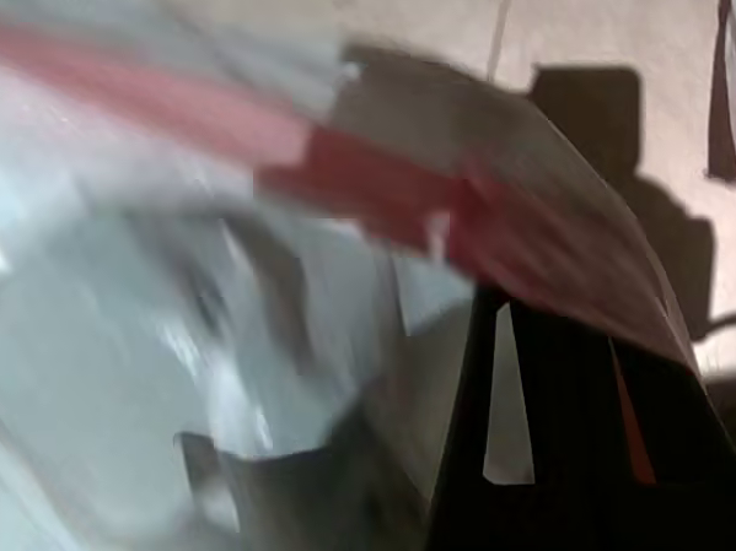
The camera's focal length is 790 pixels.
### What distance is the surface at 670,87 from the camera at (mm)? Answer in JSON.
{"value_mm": 336}

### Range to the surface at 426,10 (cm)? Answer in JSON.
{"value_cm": 36.1}

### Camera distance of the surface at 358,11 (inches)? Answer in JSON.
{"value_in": 14.5}

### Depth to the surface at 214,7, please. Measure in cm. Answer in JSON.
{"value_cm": 38.6}

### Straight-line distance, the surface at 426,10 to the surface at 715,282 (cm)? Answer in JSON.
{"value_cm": 18.0}

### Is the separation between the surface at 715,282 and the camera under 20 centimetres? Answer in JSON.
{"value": false}

